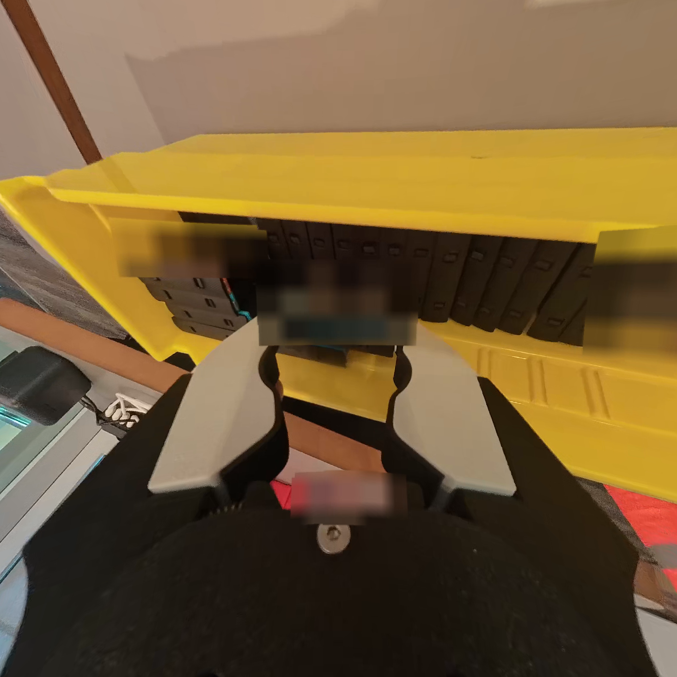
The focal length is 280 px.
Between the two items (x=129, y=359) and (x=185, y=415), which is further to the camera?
(x=129, y=359)

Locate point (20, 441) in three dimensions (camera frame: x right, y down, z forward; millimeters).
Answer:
(-3154, 1019, 2815)

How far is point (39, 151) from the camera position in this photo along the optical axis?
0.219 m

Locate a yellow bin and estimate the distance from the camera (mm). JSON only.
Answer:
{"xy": [329, 176], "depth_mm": 83}

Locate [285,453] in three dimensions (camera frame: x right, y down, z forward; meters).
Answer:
(-0.014, 0.031, 0.078)

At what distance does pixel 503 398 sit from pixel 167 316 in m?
0.181

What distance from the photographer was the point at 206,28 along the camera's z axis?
12.9 centimetres

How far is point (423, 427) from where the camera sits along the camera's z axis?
0.242 feet

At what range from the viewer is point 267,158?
10.4cm

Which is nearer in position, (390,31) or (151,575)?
(151,575)

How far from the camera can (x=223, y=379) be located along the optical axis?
0.087 metres

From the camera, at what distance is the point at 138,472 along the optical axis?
0.062 metres

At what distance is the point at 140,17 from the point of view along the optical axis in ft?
0.440

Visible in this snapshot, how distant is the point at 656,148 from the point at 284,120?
0.150 metres

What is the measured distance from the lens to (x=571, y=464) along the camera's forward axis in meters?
0.116

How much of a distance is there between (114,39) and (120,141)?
0.058m

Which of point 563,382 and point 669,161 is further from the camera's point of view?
point 563,382

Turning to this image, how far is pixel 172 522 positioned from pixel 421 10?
0.176 metres
